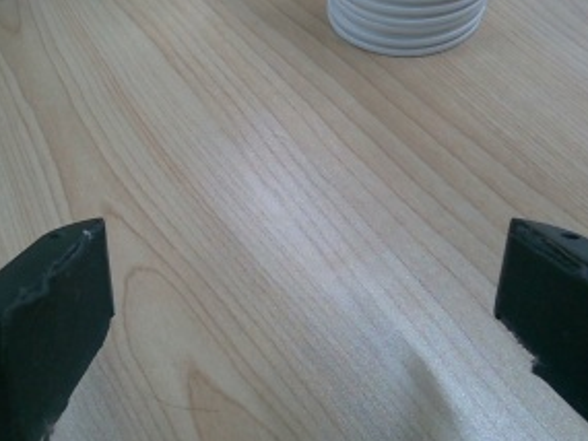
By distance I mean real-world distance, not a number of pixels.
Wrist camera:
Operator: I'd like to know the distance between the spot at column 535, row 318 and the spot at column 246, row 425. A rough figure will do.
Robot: ~82 millimeters.
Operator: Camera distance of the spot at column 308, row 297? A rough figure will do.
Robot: ~146 millimeters.
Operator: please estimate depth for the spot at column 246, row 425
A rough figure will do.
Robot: ~127 millimeters.
